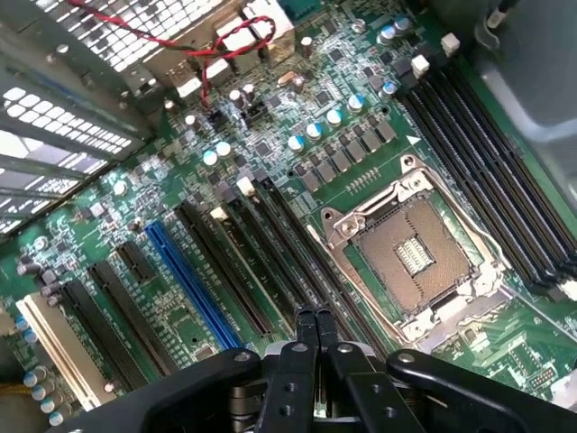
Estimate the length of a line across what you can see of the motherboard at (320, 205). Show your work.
Real size: about 30.9 cm
Edges: (37, 219), (559, 194)
Apparent size = sqrt((559 - 37)^2 + (219 - 194)^2) = 523 px
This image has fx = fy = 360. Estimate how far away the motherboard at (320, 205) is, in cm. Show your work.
Depth = focal length * real size / apparent size = 360 * 30.9 / 523 = 21.3 cm
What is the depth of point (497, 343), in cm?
20.5
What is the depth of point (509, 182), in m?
0.202
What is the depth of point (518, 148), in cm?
20.4
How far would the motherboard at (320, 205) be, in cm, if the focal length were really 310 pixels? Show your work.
Depth = focal length * real size / apparent size = 310 * 30.9 / 523 = 18.3 cm
